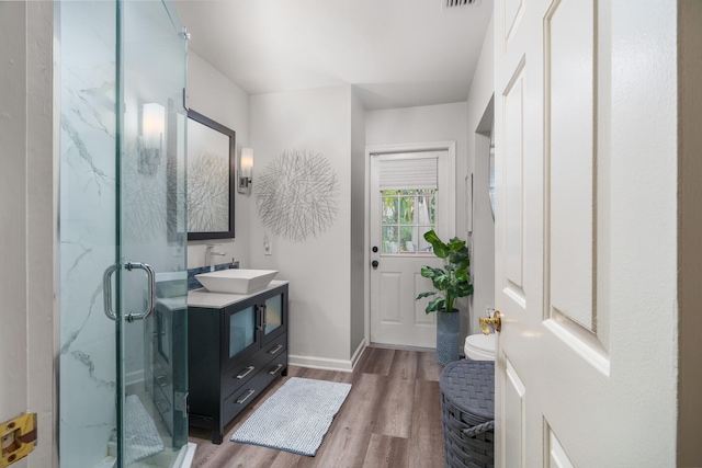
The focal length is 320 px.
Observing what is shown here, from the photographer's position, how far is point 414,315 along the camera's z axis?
3.34 metres

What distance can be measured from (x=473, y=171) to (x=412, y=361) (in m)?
1.82

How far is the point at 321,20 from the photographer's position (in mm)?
1963

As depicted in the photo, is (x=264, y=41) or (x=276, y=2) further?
(x=264, y=41)

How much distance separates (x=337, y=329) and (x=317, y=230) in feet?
2.95

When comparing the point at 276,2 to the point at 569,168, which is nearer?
the point at 569,168

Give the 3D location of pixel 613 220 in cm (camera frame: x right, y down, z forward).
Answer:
(32, -2, 39)

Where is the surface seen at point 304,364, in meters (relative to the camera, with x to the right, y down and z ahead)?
(-0.42, 1.19, 2.91)

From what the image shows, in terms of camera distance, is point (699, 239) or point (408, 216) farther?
point (408, 216)

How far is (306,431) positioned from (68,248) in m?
1.56

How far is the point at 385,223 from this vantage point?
11.2ft

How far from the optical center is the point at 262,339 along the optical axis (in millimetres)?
2322

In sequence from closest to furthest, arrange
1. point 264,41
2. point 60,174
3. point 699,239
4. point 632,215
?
point 699,239 → point 632,215 → point 60,174 → point 264,41

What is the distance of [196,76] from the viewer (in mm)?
2354

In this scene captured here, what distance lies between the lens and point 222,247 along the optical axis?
2.63 m

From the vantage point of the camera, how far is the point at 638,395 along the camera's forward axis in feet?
1.12

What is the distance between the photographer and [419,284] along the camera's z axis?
3318mm

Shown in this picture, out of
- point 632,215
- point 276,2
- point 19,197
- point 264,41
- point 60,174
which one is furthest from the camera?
point 264,41

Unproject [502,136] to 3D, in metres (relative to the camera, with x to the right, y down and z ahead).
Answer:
(0.46, -0.30, 0.98)

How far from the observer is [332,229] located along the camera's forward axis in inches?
112

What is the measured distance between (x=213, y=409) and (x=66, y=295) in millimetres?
1139

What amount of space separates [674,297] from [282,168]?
289 cm

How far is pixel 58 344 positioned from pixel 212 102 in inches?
83.1
